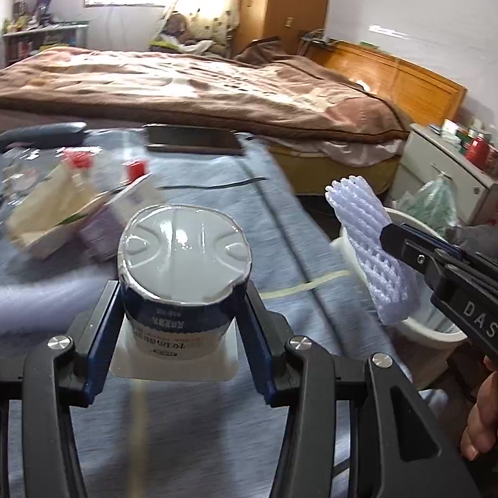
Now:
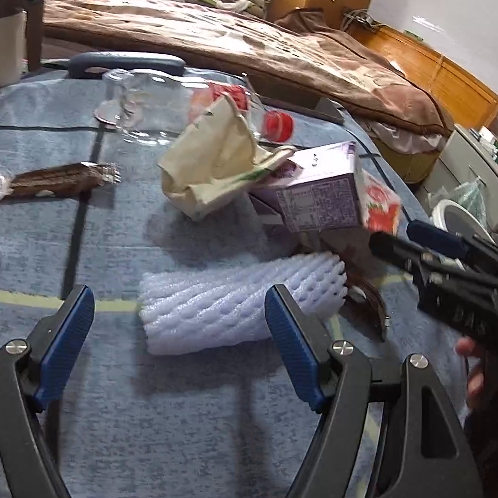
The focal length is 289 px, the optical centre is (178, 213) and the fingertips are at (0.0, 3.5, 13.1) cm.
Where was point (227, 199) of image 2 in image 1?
[58, 239]
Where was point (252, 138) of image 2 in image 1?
[81, 192]
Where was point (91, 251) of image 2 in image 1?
out of view
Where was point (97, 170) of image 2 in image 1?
out of view
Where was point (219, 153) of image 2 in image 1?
[57, 207]
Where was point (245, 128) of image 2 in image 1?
[74, 185]
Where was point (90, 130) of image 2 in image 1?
out of view
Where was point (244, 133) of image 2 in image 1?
[74, 189]
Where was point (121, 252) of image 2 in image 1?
out of view
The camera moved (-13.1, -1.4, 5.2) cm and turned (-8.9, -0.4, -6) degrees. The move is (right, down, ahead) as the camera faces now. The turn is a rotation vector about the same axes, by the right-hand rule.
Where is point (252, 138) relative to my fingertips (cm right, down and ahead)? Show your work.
In image 1: (81, 192)
Lens distortion: small
Without the rotation = (81, 192) rotated by (8.9, 0.4, 6) degrees = (86, 136)
Shift in x = 86 - 252 = -166 px
Pixels from centre = 86 - 178 = -92 px
Depth = (focal length * move right - pixels from centre * move ahead) / shift = (289 * (-13.1) - (-92) * 5.2) / (-166) = (-3785.9 - (-478.4)) / (-166) = -3307.5 / (-166) = 19.9 cm
Right of the camera ~ 5.4 cm
Down from the camera ~ -5.5 cm
Offset = (right, down, depth) - fingertips = (5.4, -5.5, 19.9) - (0.0, 3.5, 13.1) = (5.4, -9.0, 6.8) cm
Would the fingertips close on that exact spot? no
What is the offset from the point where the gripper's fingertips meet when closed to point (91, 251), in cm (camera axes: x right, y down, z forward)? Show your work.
In image 1: out of view, so can't triangulate
Estimated depth ~ 15.8 cm
Right of the camera ~ -5.0 cm
Down from the camera ~ 2.1 cm
Offset = (right, down, depth) - fingertips = (-5.0, 2.1, 15.8) - (0.0, 3.5, 13.1) = (-5.0, -1.4, 2.7) cm
Would the fingertips close on that exact spot? no
